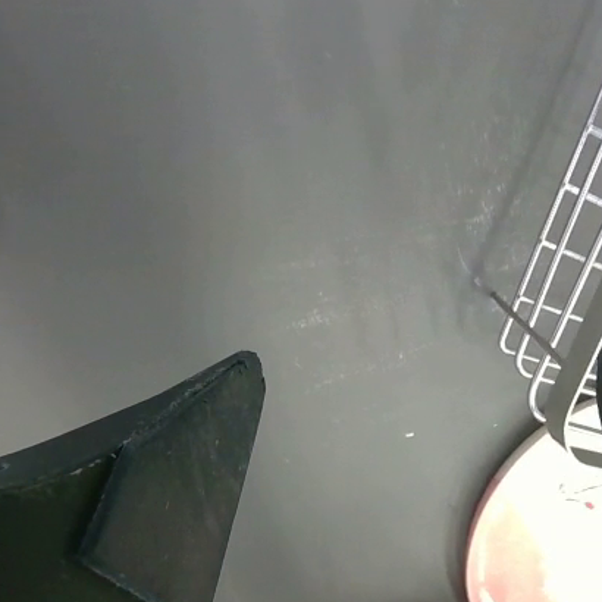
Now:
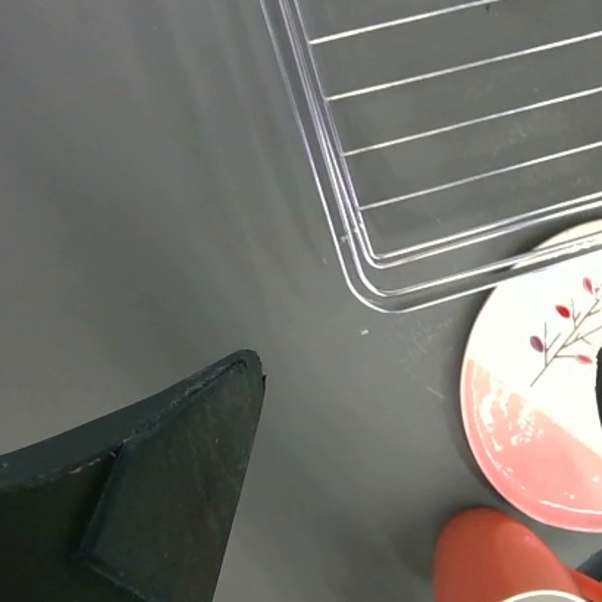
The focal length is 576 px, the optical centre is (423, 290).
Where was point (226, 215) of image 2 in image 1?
[319, 283]
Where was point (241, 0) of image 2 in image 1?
[426, 63]
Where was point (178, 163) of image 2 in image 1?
[289, 213]
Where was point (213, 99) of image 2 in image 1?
[355, 156]
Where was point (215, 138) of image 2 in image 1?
[339, 199]
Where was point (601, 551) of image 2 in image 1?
out of view
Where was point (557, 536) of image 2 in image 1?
out of view
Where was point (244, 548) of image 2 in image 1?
out of view
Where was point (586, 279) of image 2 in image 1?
out of view
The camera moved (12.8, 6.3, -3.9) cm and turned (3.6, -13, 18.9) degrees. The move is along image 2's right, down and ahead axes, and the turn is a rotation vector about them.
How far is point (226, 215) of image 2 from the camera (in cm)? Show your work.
Match in image 1: (319, 283)
Lens distortion: small
With the camera's turn undone = (319, 283) rotated by (-3.6, 13, -18.9) degrees = (458, 331)
Disparity in x = 458 − 226 = 232 px
Pixels from centre = 458 − 423 = 35 px
Depth = (focal length × move right − pixels from centre × move ahead) ÷ disparity = (576 × 12.8 − 35 × (-3.9)) ÷ 232 = (7372.8 − (-136.5)) ÷ 232 = 7509.3 ÷ 232 = 32.4 cm
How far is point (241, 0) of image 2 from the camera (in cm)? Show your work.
Match in image 1: (426, 63)
Lens distortion: small
With the camera's turn undone = (426, 63) rotated by (-3.6, 13, -18.9) degrees = (487, 91)
Disparity in x = 487 − 241 = 246 px
Pixels from centre = 487 − 423 = 64 px
Depth = (focal length × move right − pixels from centre × move ahead) ÷ disparity = (576 × 12.8 − 64 × (-3.9)) ÷ 246 = (7372.8 − (-249.6)) ÷ 246 = 7622.4 ÷ 246 = 31.0 cm
